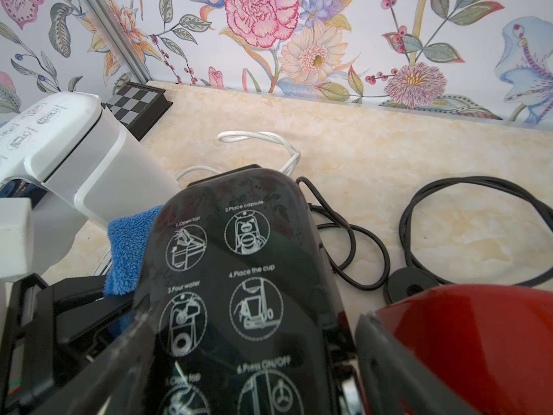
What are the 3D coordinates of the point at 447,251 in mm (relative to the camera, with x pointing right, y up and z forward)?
(220, -53, 327)

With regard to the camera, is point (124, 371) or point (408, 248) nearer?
point (124, 371)

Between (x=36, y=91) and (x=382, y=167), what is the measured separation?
0.755 metres

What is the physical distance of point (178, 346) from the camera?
8.8cm

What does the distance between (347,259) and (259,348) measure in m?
0.266

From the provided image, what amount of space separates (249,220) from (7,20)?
27.83 inches

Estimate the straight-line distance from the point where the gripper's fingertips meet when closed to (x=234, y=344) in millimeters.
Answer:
12

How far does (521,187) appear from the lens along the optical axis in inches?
12.90

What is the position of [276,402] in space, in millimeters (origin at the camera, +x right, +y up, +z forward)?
(0, -59, 78)

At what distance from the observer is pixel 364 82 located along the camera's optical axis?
0.460 metres

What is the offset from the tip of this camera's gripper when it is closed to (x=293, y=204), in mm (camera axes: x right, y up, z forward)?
(17, 49, 23)

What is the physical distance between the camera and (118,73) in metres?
0.619

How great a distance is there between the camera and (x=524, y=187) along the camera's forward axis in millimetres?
351

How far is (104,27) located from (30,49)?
0.588ft

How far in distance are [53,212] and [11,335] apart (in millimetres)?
130

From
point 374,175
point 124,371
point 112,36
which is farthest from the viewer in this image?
point 112,36

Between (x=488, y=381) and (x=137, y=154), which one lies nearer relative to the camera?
(x=488, y=381)

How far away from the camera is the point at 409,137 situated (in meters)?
0.418

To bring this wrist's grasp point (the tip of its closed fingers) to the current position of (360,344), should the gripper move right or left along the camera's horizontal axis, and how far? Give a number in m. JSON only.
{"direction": "right", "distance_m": 0.042}

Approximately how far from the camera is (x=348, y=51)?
423 mm

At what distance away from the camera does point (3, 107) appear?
435mm

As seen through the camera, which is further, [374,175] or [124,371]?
[374,175]

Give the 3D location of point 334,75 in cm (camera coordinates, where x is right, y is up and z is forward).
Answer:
(11.4, 24.7, 46.9)

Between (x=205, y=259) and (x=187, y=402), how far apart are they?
4.8 cm

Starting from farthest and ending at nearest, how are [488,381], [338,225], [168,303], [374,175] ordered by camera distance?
1. [374,175]
2. [338,225]
3. [488,381]
4. [168,303]

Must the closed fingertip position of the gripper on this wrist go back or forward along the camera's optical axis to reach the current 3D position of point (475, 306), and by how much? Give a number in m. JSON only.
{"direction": "forward", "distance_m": 0.038}

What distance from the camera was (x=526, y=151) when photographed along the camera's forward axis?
1.238 ft
